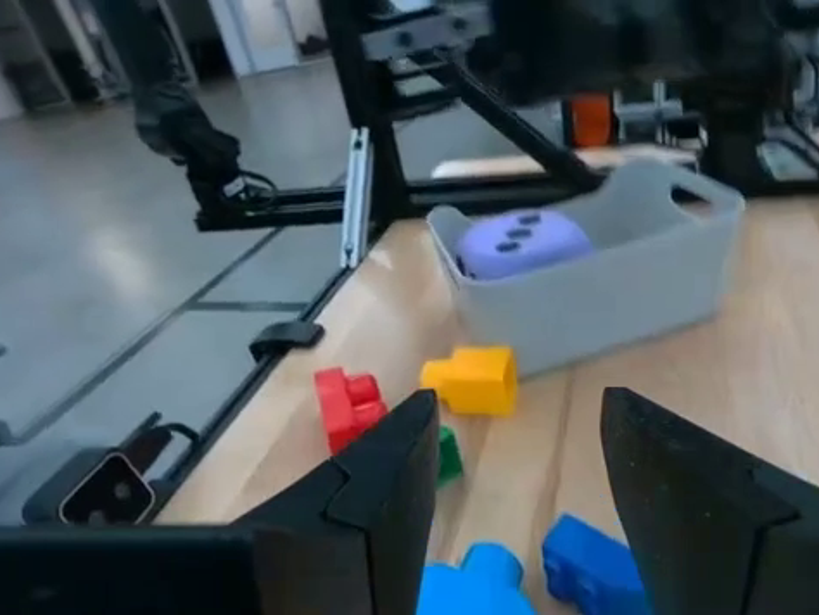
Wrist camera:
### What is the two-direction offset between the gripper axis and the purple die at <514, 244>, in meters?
right by 0.021, down by 0.029

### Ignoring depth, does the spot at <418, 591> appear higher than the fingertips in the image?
no

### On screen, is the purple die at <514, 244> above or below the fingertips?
above

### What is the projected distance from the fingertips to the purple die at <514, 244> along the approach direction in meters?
0.258

